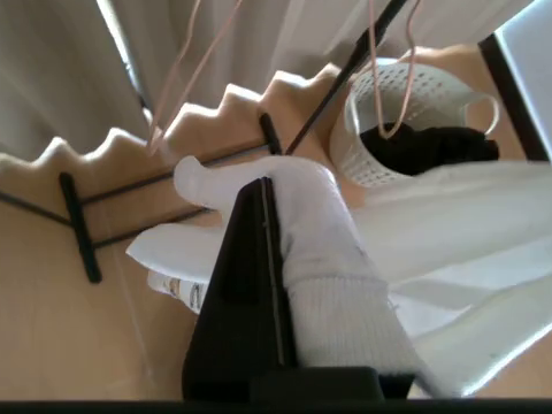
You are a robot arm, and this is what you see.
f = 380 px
i need the depth for point (71, 229)
1) 0.68 metres 2) 1.24 metres 3) 2.26 metres 4) 4.10 metres
Answer:
2
Which one is less deep in the scene, point (64, 312) or point (307, 89)?
1) point (307, 89) 2) point (64, 312)
Answer:
2
depth of point (87, 133)
1) 0.53 metres 2) 1.16 metres
Answer:
2
